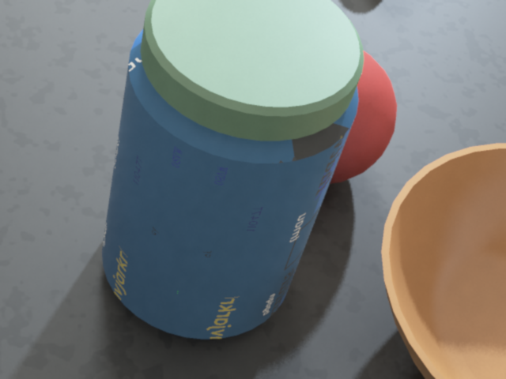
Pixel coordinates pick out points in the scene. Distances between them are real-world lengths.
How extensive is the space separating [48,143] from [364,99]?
5.59 inches

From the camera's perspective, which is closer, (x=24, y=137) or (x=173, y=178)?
(x=173, y=178)

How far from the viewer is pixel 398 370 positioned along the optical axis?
0.407m

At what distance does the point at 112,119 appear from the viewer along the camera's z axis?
468 millimetres

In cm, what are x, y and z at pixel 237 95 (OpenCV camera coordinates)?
(-0.5, -2.8, 30.5)

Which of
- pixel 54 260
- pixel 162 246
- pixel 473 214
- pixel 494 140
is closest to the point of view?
pixel 162 246

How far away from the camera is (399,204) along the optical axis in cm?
40.4

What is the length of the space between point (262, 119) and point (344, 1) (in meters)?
0.275

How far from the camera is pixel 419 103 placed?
518mm

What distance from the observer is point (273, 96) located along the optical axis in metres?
0.308

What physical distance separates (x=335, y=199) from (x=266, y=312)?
0.086m

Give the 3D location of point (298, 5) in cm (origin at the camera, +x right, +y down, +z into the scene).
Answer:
(1.5, -6.2, 34.0)

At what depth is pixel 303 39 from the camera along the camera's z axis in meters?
0.328

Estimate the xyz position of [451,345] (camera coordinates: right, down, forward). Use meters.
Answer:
(0.082, 0.065, 0.415)

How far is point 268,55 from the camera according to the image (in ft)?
1.049

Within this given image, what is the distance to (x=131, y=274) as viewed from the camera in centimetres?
37.9

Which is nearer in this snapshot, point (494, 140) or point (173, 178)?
point (173, 178)

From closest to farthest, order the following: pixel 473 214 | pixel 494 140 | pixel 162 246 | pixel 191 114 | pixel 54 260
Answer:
pixel 191 114 → pixel 162 246 → pixel 54 260 → pixel 473 214 → pixel 494 140

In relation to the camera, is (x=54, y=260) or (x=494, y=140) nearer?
(x=54, y=260)

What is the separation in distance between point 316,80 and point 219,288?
0.092m

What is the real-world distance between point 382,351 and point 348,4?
0.227 m

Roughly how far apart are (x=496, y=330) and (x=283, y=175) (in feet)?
0.500

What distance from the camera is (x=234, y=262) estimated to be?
35.5cm
